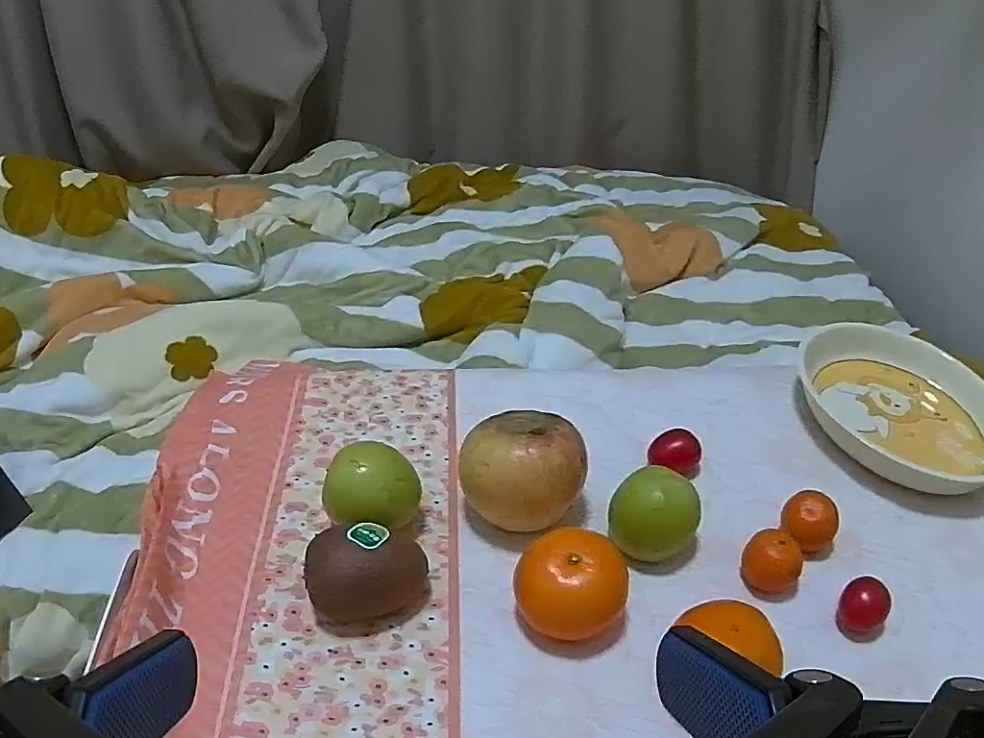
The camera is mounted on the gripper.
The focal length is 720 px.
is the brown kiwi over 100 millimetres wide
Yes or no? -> No
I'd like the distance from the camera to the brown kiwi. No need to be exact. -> 353 millimetres
